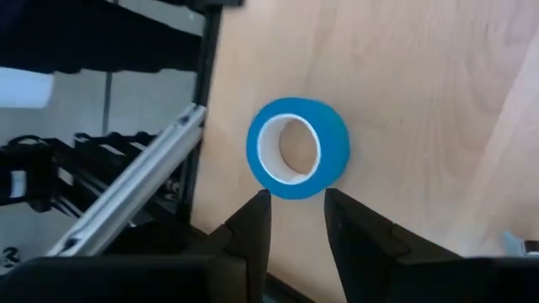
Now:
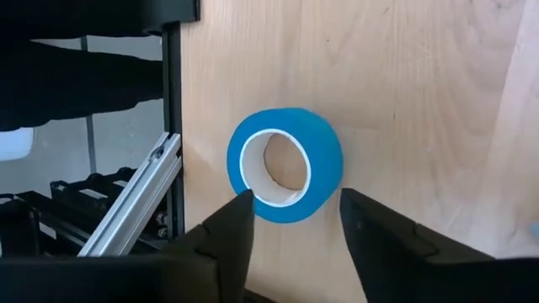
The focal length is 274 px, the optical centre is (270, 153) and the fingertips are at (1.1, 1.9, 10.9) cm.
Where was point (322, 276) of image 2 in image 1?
[312, 253]
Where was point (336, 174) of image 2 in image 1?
[341, 164]
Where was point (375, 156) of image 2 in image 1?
[378, 153]
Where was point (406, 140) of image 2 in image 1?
[408, 144]
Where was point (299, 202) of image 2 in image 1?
[304, 183]
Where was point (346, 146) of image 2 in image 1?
[354, 141]
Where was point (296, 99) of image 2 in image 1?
[318, 92]
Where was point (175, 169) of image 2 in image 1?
[195, 139]
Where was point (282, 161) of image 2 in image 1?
[296, 145]
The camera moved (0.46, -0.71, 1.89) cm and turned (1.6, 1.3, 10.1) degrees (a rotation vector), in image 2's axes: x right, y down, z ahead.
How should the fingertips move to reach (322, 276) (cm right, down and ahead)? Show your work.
In image 1: (312, 253)
Lens distortion: small
Without the rotation = (312, 253) rotated by (-1.6, -1.3, -10.1) degrees = (324, 253)
Disparity in y = 253 - 276 = -23 px
Pixels from centre = 253 - 153 = 100 px
Depth = (focal length · move down - pixels from centre · move ahead) / disparity = (274 · (-0.71) - 100 · 1.89) / (-23) = (-194.54 - 189) / (-23) = -383.54 / (-23) = 16.7 cm
Right of the camera = (x - centre x) · depth / focal length = (322 - 270) · 16.7 / 274 = 3.2 cm
Down from the camera = (y - centre y) · depth / focal length = (276 - 153) · 16.7 / 274 = 7.5 cm
From the fingertips = (right, down, depth) - fingertips = (3.2, 7.5, 16.7) - (1.1, 1.9, 10.9) = (2.1, 5.6, 5.8) cm
Would closing now pinch that exact spot? no
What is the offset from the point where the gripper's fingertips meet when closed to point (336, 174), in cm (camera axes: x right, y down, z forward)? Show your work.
In image 1: (341, 164)
Lens distortion: small
Without the rotation = (341, 164) rotated by (-1.6, -1.3, -10.1) degrees = (336, 160)
Disparity in y = 160 - 174 = -14 px
Pixels from centre = 160 - 153 = 7 px
Depth = (focal length · move down - pixels from centre · move ahead) / disparity = (274 · (-0.71) - 7 · 1.89) / (-14) = (-194.54 - 13.23) / (-14) = -207.77 / (-14) = 14.8 cm
Right of the camera = (x - centre x) · depth / focal length = (336 - 270) · 14.8 / 274 = 3.6 cm
Down from the camera = (y - centre y) · depth / focal length = (174 - 153) · 14.8 / 274 = 1.1 cm
From the fingertips = (right, down, depth) - fingertips = (3.6, 1.1, 14.8) - (1.1, 1.9, 10.9) = (2.5, -0.8, 3.9) cm
Would closing now pinch that exact spot? no
